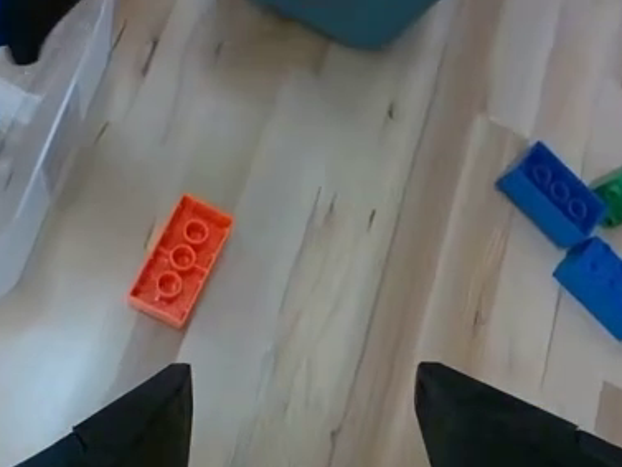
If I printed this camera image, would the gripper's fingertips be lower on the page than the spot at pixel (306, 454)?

No.

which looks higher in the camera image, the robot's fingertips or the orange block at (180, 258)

In the camera image, the orange block at (180, 258) appears higher than the robot's fingertips.

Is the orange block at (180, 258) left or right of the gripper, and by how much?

It comes to 4.9 centimetres to the left.

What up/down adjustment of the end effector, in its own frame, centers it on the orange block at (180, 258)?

Shift 2.2 centimetres down.

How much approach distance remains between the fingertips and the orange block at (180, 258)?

I'd say 17.6 centimetres.

